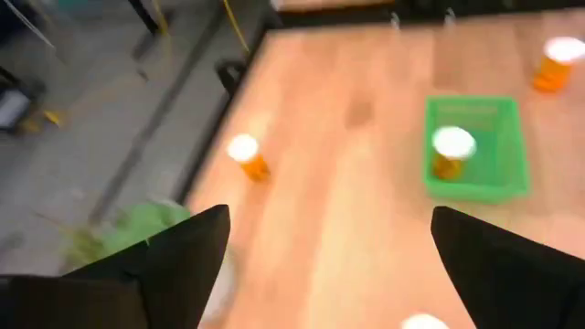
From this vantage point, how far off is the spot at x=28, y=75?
302.3 cm
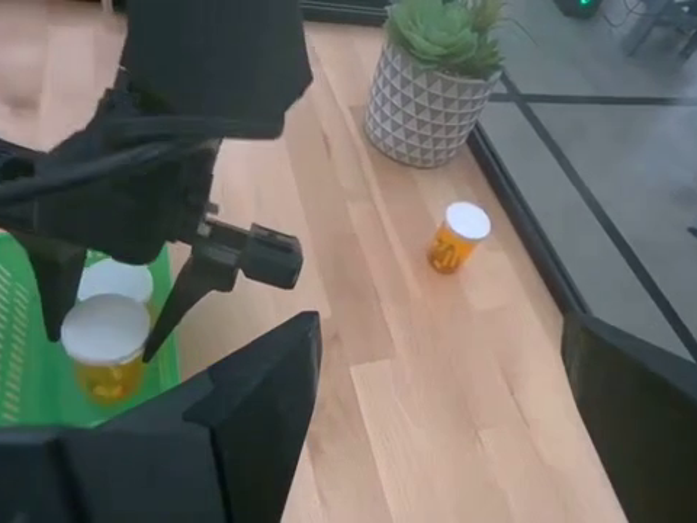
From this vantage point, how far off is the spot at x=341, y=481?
35.1 cm
